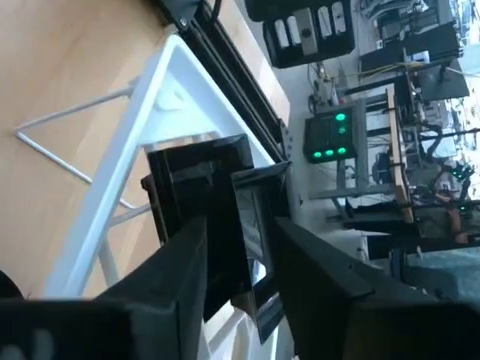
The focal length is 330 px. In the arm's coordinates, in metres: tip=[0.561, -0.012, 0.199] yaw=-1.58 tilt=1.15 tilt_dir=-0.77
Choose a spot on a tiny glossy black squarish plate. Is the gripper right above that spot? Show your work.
Tiny glossy black squarish plate: pixel (199, 190)
Going straight down, the gripper lands at: (223, 236)
Gap right in the image: about -0.008 m
Gap up in the image: about 0.016 m
Image right, in the arm's axes = (cos(yaw), sin(yaw)) = (cos(-1.58), sin(-1.58)) = (-0.009, -1.000)
Image up, in the arm's axes = (-sin(yaw), cos(yaw)) = (1.000, -0.009)
Move = gap right * image right + gap up * image up = -0.008 * (-0.009, -1.000) + 0.016 * (1.000, -0.009) = (0.016, 0.008) m
Goal = tip + move = (0.561, -0.012) + (0.016, 0.008) = (0.577, -0.004) m
Distance to move = sqrt(0.016^2 + 0.008^2) = 0.018 m
Lined up (within 0.02 m)? 0.018 < 0.02, so yes
